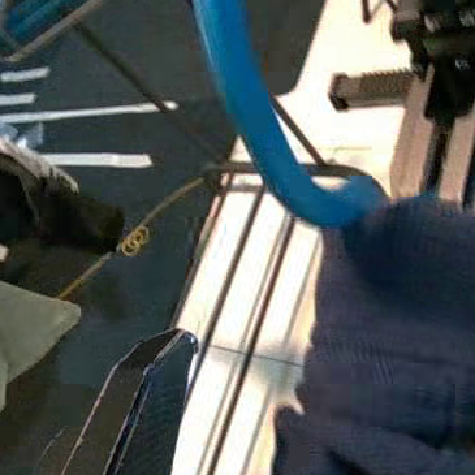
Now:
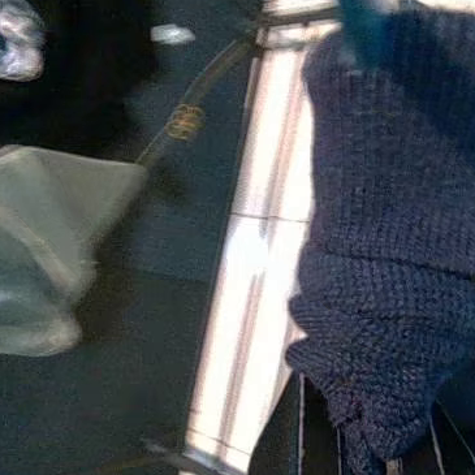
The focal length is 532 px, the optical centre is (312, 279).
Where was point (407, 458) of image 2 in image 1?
on the gripper
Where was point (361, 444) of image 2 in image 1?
on the gripper
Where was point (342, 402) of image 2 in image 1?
on the gripper
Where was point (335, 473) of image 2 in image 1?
on the gripper
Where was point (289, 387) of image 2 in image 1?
on the gripper
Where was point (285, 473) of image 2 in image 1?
on the gripper
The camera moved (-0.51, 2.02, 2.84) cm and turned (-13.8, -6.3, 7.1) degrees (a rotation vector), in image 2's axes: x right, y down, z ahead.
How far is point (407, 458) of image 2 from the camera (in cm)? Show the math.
Match in image 1: it moves with the camera, so can't triangulate
Estimated depth ≈ 7.5 cm
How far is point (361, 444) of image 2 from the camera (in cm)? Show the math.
Match in image 1: it moves with the camera, so can't triangulate
Estimated depth ≈ 7.6 cm
